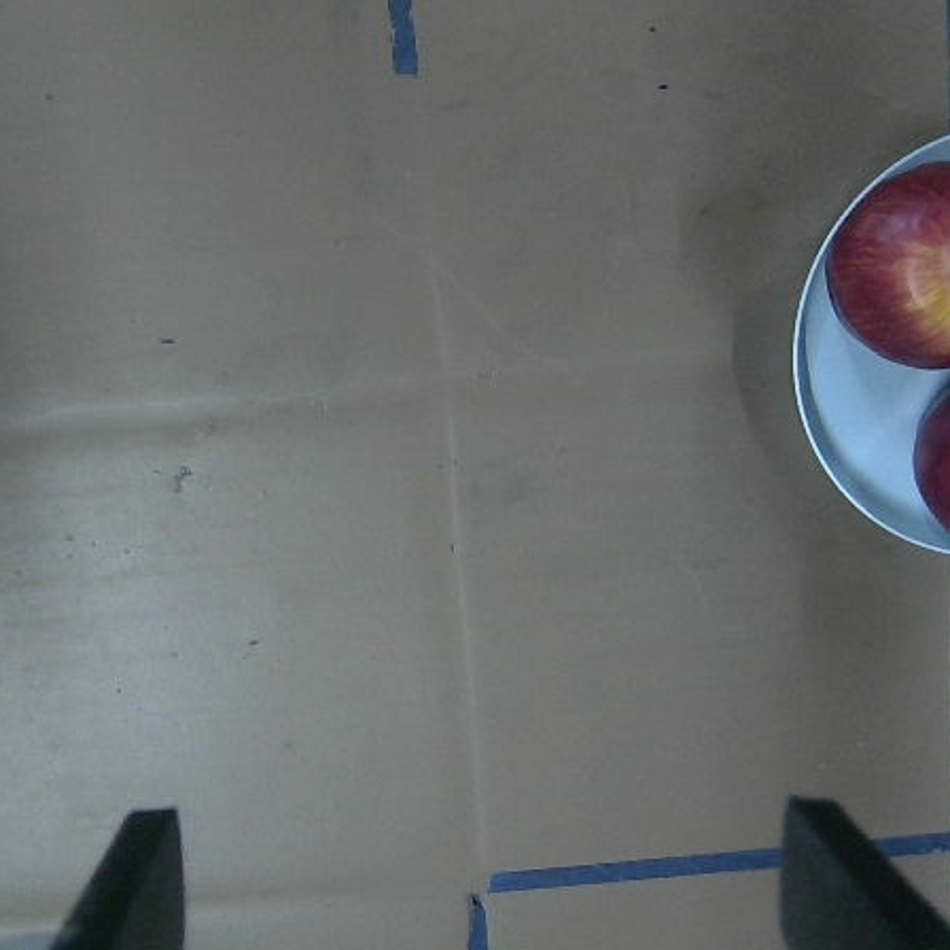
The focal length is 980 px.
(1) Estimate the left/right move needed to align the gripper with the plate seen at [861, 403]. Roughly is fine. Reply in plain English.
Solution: The side offset from the fingertips to the plate seen at [861, 403] works out to 19 cm right.
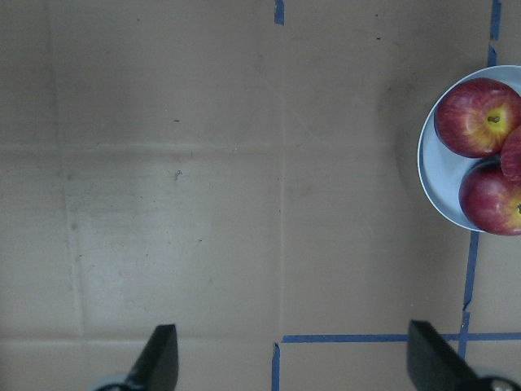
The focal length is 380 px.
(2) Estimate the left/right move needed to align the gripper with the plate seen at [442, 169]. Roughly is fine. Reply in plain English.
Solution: The side offset from the fingertips to the plate seen at [442, 169] works out to 19 cm right.
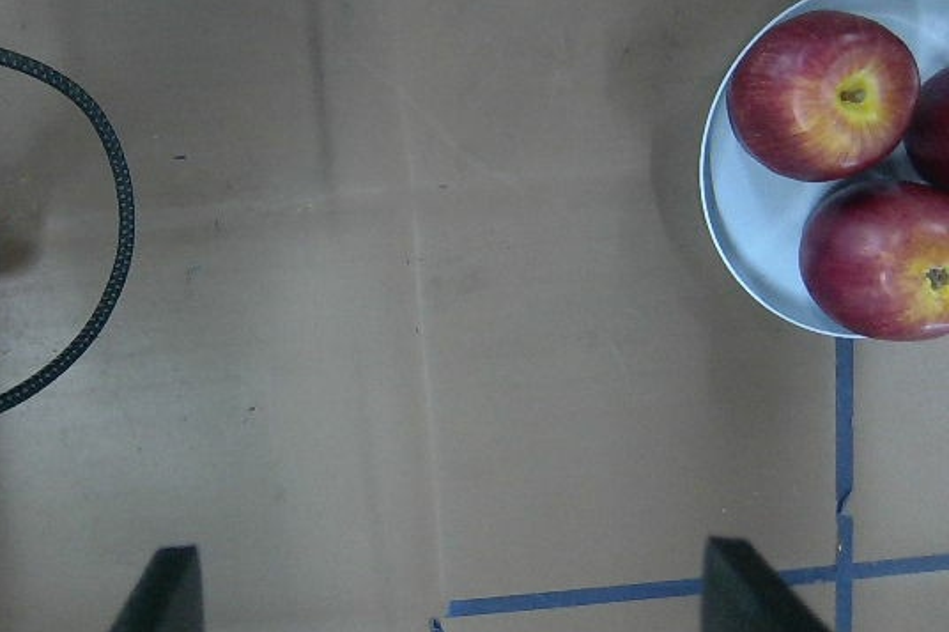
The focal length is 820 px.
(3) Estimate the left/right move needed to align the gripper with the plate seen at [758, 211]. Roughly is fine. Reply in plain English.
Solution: The side offset from the fingertips to the plate seen at [758, 211] works out to 18 cm right.
